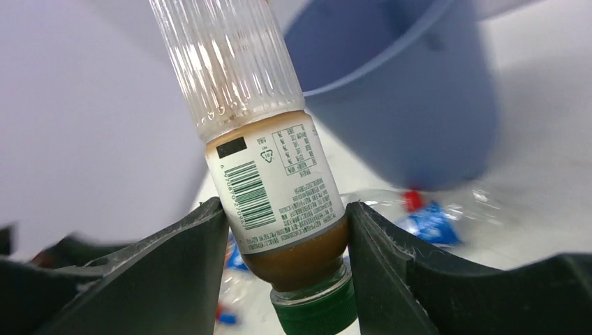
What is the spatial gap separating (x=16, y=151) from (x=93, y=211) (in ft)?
0.67

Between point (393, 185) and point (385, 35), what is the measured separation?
0.749 feet

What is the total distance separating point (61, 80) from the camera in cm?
72.3

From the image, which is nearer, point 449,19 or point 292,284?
point 292,284

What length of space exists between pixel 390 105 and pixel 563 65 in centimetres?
33.6

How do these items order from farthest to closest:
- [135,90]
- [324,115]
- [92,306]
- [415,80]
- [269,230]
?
[135,90]
[324,115]
[415,80]
[269,230]
[92,306]

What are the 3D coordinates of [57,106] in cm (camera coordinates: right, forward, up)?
(-56.3, 71.3, 14.5)

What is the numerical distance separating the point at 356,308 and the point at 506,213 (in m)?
0.36

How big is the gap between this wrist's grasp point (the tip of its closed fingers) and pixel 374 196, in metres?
0.35

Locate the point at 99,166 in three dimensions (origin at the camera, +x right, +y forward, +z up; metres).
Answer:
(-0.498, 0.770, 0.002)

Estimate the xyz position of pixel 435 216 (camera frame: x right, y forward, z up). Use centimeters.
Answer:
(17.8, 37.7, -6.2)

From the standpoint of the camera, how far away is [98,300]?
0.162 ft

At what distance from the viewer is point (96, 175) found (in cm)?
76.4

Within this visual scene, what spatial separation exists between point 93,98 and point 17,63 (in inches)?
6.03

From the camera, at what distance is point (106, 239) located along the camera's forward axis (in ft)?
2.52

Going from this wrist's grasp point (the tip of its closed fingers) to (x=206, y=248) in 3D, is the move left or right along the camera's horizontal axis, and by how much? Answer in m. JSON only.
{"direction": "left", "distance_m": 0.027}

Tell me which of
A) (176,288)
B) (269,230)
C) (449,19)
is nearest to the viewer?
(176,288)

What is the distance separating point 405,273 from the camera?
68 mm

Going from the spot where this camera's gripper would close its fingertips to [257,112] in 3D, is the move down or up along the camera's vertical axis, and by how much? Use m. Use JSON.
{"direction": "up", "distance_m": 0.039}

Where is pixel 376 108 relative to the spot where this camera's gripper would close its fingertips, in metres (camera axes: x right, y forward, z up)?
(0.086, 0.154, 0.077)

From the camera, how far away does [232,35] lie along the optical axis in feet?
0.37

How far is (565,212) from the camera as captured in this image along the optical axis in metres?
0.34

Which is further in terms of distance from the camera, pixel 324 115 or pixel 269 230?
pixel 324 115

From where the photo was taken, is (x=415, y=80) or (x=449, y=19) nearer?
(x=449, y=19)

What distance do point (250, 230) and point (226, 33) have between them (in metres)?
0.07

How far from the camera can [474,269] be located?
0.206 feet

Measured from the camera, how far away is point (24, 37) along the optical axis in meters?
0.68
